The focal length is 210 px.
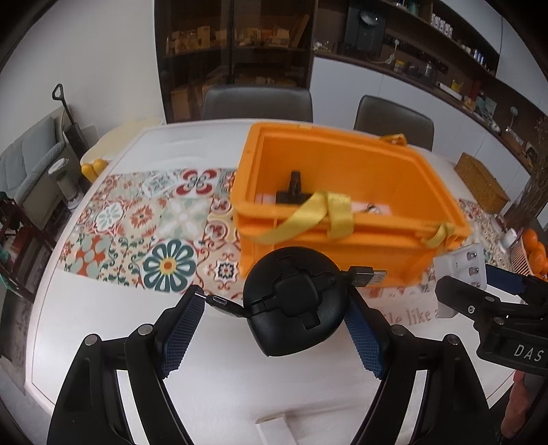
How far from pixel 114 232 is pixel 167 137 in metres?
0.376

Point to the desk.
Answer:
[103,325]

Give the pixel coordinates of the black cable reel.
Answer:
[295, 308]

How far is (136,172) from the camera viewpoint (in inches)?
17.25

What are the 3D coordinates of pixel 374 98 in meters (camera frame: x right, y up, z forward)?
(0.386, 0.503, 0.600)

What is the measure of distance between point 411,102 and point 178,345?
1.443 m

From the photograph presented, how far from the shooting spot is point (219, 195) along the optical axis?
0.390 m

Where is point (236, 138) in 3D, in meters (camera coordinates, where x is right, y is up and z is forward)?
(-0.098, 0.264, 0.543)

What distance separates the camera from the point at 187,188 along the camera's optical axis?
40.2 cm

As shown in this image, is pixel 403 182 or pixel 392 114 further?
pixel 392 114

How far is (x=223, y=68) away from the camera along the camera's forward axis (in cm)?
103.1

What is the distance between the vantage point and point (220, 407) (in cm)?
17.9

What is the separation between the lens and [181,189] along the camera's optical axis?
0.401m

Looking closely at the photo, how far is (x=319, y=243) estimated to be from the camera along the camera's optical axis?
21.7cm

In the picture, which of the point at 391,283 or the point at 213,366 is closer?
the point at 213,366

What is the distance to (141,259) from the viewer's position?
0.293m

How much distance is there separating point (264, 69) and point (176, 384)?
163.0cm

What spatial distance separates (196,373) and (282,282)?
0.668 feet

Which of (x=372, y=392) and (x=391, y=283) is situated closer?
(x=372, y=392)
